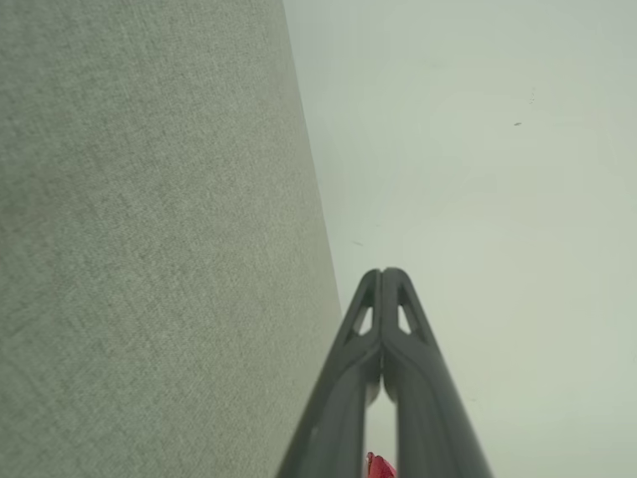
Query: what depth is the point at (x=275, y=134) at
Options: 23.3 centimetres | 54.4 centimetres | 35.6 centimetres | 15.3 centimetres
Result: 35.6 centimetres
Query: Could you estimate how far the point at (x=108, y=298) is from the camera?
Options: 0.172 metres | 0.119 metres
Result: 0.172 metres
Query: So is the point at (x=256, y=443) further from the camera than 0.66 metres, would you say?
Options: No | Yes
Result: No
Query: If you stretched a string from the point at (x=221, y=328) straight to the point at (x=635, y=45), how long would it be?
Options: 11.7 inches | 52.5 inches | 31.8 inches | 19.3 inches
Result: 19.3 inches
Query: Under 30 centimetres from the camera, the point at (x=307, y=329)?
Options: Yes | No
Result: No
